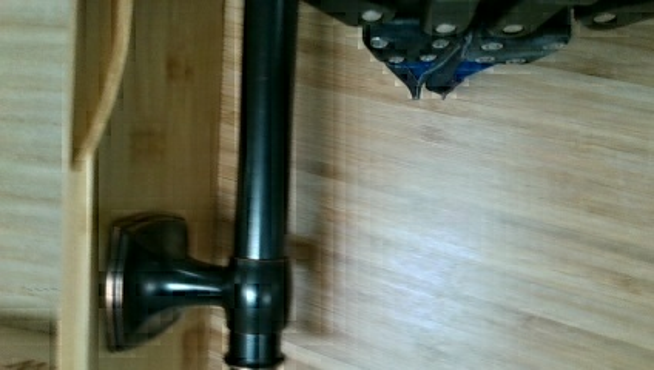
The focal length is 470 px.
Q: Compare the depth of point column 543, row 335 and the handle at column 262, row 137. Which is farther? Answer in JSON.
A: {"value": "point column 543, row 335"}
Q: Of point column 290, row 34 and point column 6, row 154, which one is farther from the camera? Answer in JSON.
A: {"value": "point column 6, row 154"}
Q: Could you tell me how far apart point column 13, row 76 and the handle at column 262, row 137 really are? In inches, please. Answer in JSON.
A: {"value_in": 7.5}
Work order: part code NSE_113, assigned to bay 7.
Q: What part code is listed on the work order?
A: The part code listed is NSE_113.
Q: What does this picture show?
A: It shows a close view of a dark bar handle mounted on light wood, with a black gripper at the top of the frame.
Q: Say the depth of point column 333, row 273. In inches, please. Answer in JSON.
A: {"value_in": 9.7}
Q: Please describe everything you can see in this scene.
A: A dark metal bar with a flared square mount is fixed to a strip of light wood on the left. The tips of a black gripper with silver fasteners and a bit of blue come in from the top edge. Behind them is a pale wood-grain surface with a soft shine, and the image is slightly blurry.
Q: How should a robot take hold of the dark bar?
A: Close the fingers around the straight part of the bar, away from the mount, and pull gently.
